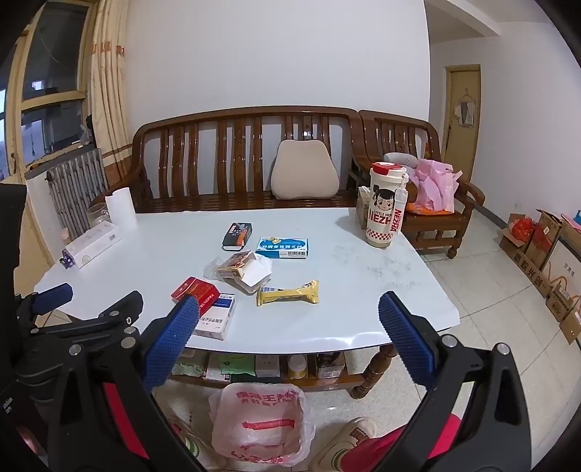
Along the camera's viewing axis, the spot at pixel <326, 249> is 0.50 meters out.
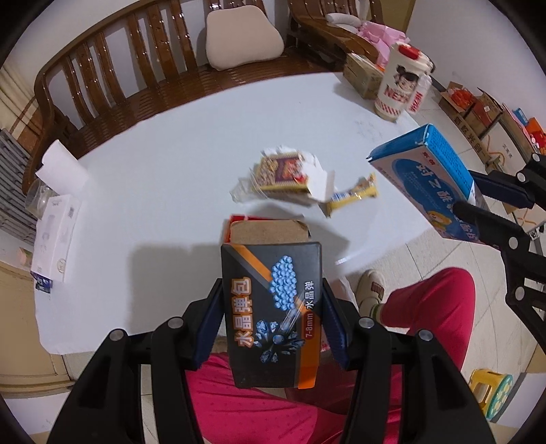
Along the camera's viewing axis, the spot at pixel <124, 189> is 0.32 meters out.
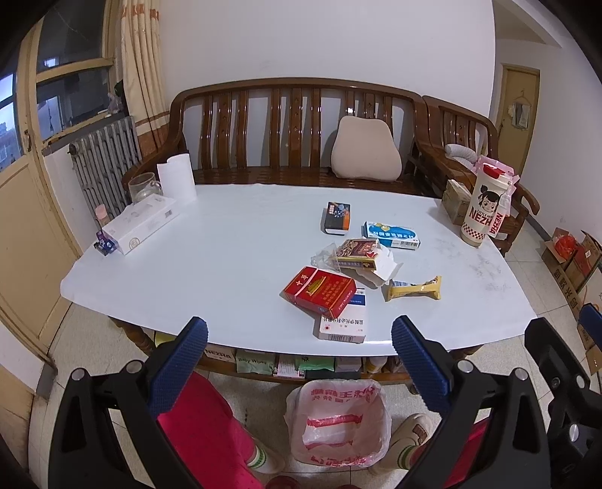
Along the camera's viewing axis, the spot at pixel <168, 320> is 0.30 meters out.
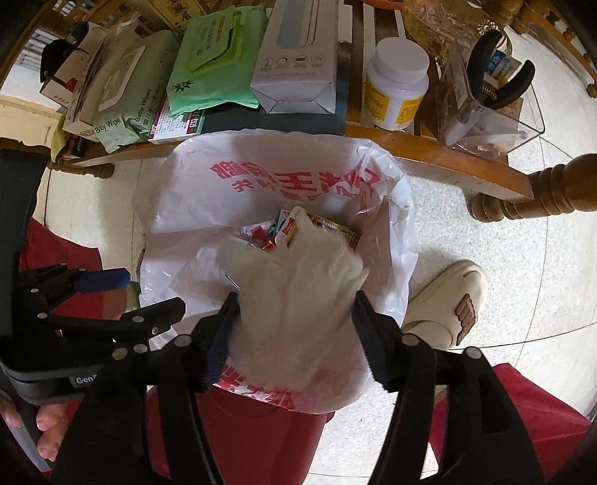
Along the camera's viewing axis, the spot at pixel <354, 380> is 0.15 meters out.
